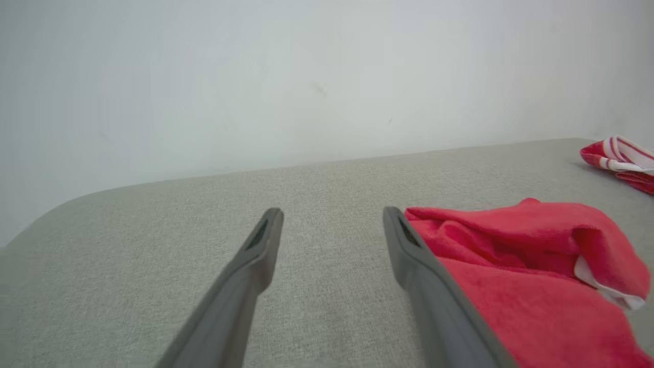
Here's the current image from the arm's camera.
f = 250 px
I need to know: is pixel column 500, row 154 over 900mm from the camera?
No.

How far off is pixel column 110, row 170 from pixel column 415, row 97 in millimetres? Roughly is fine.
About 694mm, straight-line.

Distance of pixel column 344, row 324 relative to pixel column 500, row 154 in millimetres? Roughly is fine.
Close to 415mm.

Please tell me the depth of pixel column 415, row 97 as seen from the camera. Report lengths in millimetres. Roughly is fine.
578mm from the camera.

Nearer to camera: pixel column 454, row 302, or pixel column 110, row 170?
Pixel column 454, row 302.

